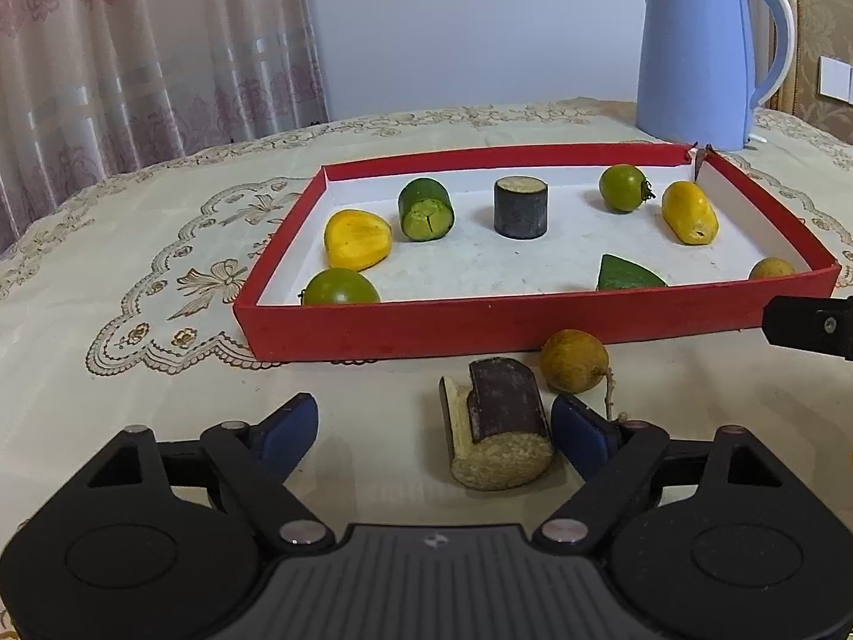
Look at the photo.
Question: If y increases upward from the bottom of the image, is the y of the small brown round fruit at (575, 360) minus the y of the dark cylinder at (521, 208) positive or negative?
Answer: negative

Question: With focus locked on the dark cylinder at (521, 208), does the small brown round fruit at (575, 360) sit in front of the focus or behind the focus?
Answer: in front of the focus

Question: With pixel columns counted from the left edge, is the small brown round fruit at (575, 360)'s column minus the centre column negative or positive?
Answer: positive

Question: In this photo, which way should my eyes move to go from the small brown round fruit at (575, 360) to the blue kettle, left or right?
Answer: right

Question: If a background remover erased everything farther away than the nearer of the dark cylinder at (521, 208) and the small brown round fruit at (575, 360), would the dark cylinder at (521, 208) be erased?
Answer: yes

